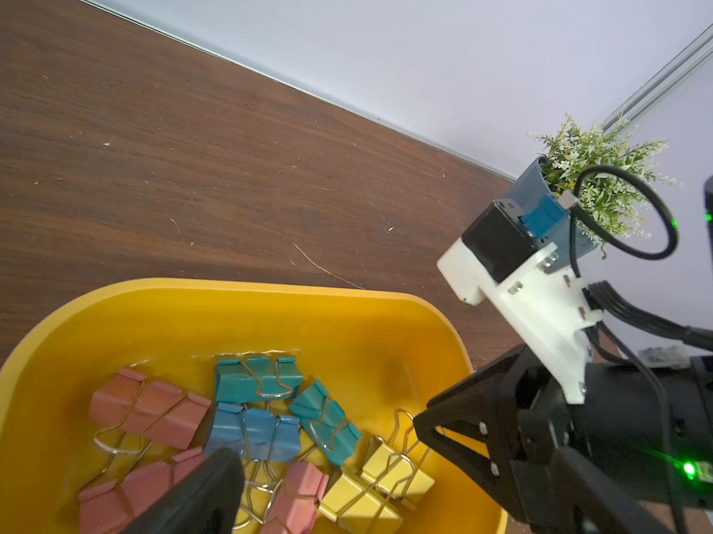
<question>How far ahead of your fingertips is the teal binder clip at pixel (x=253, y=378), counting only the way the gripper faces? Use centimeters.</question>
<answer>9.5</answer>
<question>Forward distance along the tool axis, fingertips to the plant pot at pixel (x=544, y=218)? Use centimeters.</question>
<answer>8.3</answer>
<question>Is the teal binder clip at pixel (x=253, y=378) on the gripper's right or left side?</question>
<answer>left</answer>
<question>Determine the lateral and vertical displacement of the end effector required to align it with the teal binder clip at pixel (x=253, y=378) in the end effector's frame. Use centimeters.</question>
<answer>left by 9.0 / down by 6.3</answer>
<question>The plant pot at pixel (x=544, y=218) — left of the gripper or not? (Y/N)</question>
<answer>N</answer>
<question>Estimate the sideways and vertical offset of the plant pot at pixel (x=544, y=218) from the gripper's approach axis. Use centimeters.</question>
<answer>right by 7.2 / up by 4.2</answer>
